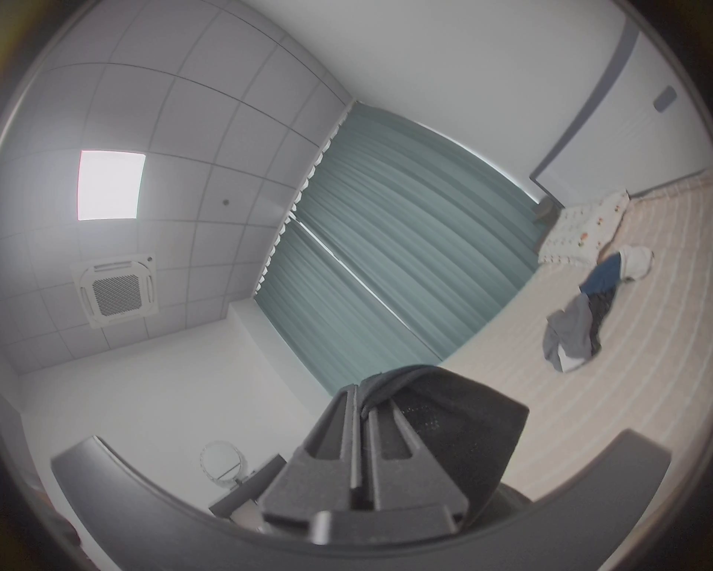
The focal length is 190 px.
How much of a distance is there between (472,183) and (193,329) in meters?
4.008

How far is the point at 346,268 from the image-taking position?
2.161m

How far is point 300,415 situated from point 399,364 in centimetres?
154.5

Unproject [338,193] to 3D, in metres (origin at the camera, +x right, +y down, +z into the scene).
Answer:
(-0.202, -1.057, 2.070)

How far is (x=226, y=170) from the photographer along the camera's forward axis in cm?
145.2

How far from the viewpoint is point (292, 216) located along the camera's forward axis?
2.439 metres

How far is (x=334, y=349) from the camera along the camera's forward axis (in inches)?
94.74

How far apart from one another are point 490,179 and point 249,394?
12.207 ft

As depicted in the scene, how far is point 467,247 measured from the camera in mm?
1552

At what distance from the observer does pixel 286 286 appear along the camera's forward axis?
2.666 m

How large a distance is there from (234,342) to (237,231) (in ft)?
5.711

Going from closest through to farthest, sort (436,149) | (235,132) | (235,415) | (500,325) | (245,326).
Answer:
(500,325) → (235,132) → (436,149) → (235,415) → (245,326)

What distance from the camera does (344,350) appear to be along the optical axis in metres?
2.332

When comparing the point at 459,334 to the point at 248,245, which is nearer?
the point at 459,334

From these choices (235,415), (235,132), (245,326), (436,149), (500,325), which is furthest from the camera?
(245,326)

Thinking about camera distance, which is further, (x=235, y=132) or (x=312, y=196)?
(x=312, y=196)

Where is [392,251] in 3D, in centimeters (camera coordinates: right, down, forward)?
(36.4, -34.7, 188.3)

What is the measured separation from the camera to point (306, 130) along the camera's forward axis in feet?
5.655

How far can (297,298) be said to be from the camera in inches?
102.07

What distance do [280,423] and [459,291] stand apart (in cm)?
272.5

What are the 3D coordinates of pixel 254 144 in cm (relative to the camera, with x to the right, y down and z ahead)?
(-98.1, -135.9, 145.6)

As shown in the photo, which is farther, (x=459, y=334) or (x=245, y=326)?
(x=245, y=326)

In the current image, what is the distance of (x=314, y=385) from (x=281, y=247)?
2.035 m
